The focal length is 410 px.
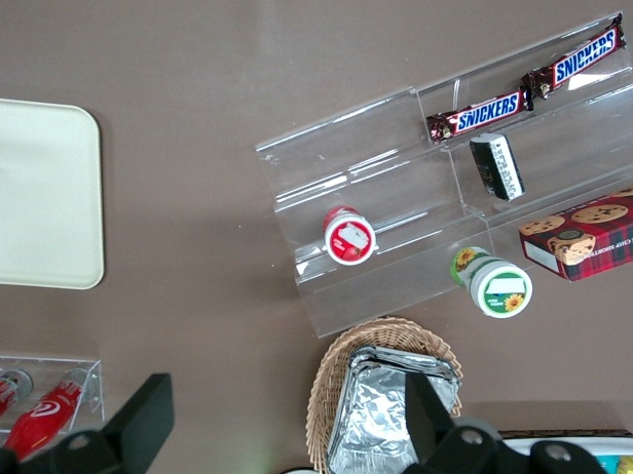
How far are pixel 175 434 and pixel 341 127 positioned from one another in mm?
562

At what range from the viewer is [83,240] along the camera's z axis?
1.898ft

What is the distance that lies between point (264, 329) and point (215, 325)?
7.4cm

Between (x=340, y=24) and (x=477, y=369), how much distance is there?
542mm

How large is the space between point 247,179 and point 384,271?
226 mm

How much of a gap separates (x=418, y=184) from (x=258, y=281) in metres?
0.27

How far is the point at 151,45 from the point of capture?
0.52 meters

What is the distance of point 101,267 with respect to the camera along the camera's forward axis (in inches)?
23.08

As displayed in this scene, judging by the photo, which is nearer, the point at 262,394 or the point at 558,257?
the point at 558,257

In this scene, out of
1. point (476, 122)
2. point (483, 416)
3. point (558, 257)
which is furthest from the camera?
point (483, 416)

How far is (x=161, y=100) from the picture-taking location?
0.54m

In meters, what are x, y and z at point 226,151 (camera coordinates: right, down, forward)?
(-0.122, -0.116, 0.552)

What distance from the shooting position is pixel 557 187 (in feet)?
1.85

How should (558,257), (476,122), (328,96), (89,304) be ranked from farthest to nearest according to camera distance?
(89,304)
(328,96)
(476,122)
(558,257)

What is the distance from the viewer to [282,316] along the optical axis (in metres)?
0.61

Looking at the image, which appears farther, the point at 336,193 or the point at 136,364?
the point at 136,364

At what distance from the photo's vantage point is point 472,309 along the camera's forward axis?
614 millimetres

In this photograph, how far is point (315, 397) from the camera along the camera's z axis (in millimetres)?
600

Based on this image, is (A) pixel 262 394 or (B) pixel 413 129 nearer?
(B) pixel 413 129

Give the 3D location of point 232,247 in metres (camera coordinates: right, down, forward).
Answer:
(-0.120, 0.015, 0.587)

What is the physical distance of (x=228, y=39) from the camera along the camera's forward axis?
51.7 cm

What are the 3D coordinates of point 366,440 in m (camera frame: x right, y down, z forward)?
(0.069, 0.281, 0.564)

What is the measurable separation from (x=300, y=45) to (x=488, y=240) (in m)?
0.34
